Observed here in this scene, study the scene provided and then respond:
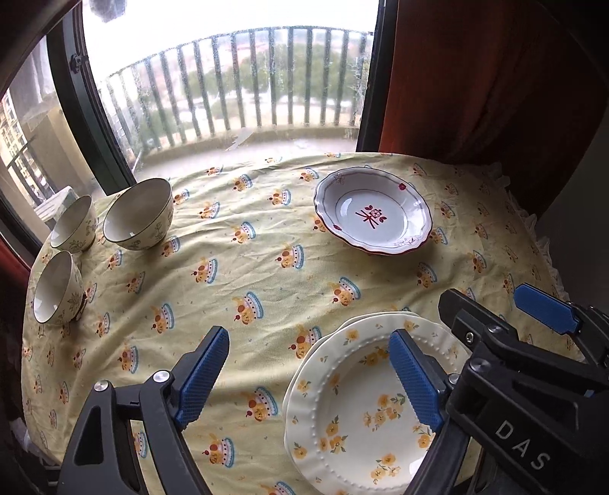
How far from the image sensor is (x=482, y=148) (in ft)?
1.236

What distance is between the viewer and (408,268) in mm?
303

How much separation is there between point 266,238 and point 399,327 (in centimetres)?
21.0

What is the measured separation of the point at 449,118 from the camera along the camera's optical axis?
35.4cm

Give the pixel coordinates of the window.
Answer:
(228, 84)

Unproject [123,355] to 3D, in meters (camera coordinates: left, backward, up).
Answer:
(0.246, -0.224, -0.119)

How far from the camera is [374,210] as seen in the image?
0.354 m

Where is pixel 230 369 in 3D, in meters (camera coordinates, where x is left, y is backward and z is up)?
(0.086, -0.234, -0.115)

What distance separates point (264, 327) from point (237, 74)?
556 mm

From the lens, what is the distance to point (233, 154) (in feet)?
1.953

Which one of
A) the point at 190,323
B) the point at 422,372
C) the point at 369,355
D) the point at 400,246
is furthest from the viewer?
the point at 400,246

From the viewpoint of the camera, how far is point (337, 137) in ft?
1.964

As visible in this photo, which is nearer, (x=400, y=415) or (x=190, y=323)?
(x=400, y=415)

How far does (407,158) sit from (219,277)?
442mm

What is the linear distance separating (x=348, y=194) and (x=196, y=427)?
395mm

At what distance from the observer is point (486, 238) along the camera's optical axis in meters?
0.345

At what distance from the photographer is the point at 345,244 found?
326 millimetres

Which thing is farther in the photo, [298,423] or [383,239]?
[383,239]
